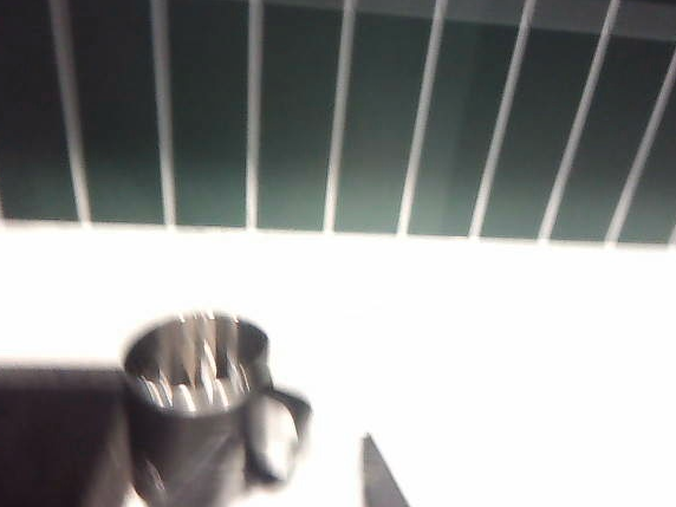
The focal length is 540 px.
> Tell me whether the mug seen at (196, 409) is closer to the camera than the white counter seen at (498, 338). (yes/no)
yes
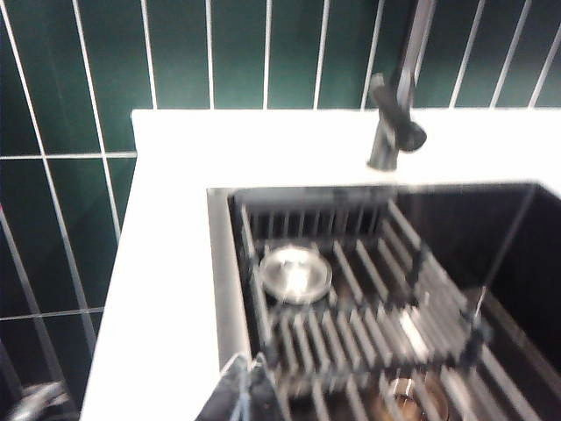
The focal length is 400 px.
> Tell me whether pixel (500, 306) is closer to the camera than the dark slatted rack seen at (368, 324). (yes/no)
no
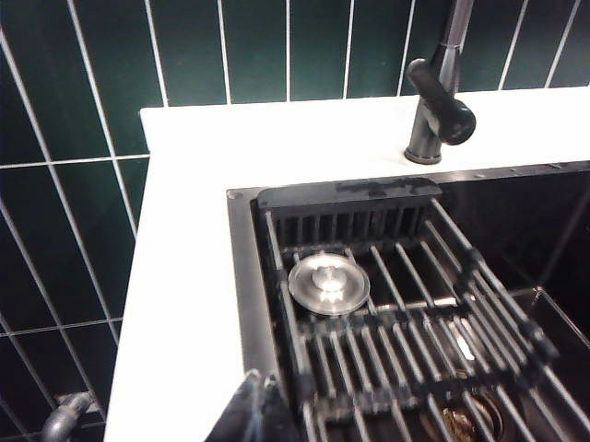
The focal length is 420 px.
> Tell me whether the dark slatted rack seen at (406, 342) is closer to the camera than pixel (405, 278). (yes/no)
yes
